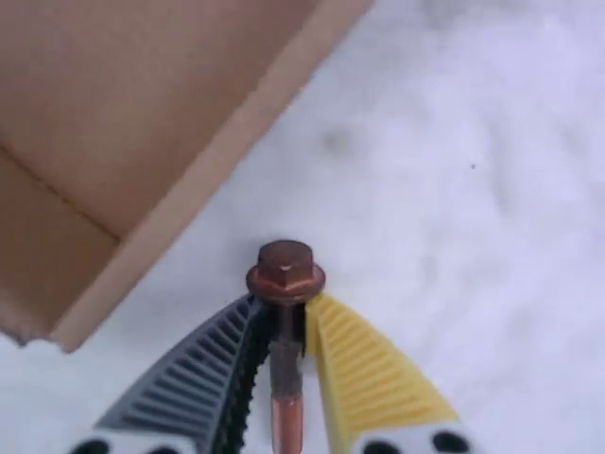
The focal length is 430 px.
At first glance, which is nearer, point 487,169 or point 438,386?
point 487,169

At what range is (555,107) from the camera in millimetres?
106

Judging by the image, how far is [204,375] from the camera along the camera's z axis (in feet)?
0.30

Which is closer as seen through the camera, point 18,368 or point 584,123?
point 584,123

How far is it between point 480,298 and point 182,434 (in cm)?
8.9

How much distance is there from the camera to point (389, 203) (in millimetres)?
116

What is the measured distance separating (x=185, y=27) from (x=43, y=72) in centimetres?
3.9

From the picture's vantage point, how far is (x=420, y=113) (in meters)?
0.11

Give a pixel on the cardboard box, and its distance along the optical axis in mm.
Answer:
(204, 174), 76 mm

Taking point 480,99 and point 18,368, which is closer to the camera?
point 480,99

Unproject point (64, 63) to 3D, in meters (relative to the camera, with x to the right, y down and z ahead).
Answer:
(-0.060, -0.041, 0.107)

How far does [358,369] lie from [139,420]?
0.149 feet

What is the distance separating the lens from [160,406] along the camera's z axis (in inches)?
3.28

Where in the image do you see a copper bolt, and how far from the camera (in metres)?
(285, 270), 0.106 metres

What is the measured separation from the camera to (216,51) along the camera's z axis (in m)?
0.10

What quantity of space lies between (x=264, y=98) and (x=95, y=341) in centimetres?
10.7

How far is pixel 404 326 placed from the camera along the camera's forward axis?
130 mm

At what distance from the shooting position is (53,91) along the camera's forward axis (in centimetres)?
10.9

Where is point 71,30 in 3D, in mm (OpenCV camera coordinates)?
(-56, -48, 104)
